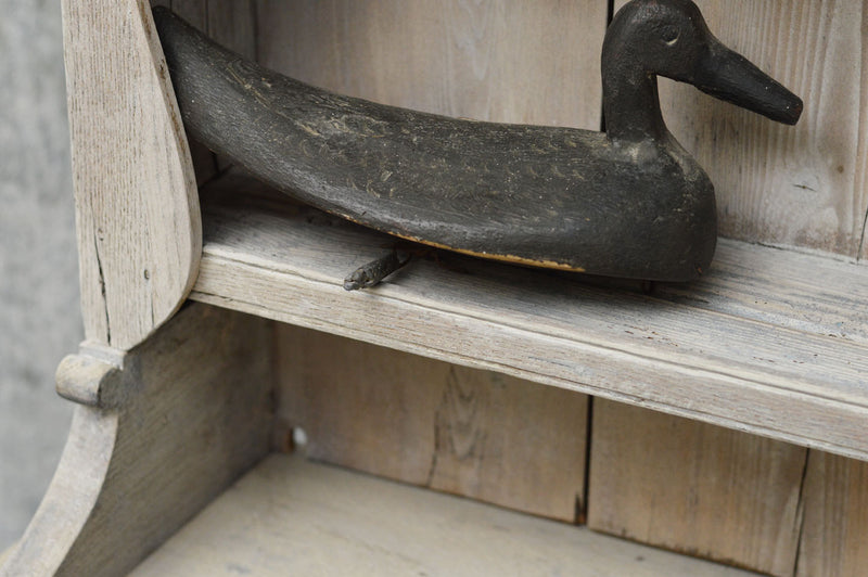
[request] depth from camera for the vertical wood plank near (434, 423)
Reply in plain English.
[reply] The depth is 84.7 centimetres.
